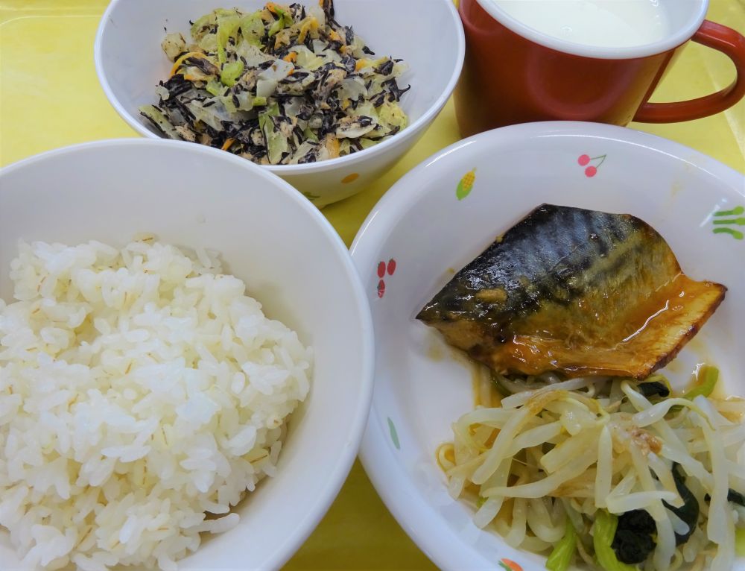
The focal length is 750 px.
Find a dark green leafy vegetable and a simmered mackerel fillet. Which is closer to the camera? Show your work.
Dark green leafy vegetable: pixel (646, 528), depth ≈ 19.7 cm
Simmered mackerel fillet: pixel (573, 298), depth ≈ 23.8 cm
Depths: 19.7 < 23.8
Answer: dark green leafy vegetable
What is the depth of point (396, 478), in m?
0.191
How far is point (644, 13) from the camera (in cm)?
26.6
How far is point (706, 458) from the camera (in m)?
0.208
